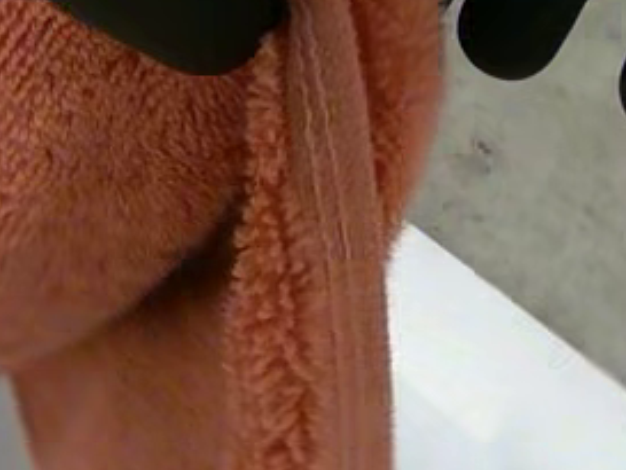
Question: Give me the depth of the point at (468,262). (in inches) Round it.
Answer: I'd say 26 in.

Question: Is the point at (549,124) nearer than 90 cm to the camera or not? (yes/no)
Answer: yes

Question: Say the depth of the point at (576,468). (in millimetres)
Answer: The depth is 504 mm.

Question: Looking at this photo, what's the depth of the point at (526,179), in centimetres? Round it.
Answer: Estimated at 62 cm.

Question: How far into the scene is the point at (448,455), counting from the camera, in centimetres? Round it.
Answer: That's 46 cm.

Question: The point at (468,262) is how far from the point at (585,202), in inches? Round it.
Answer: Best guess: 4 in.

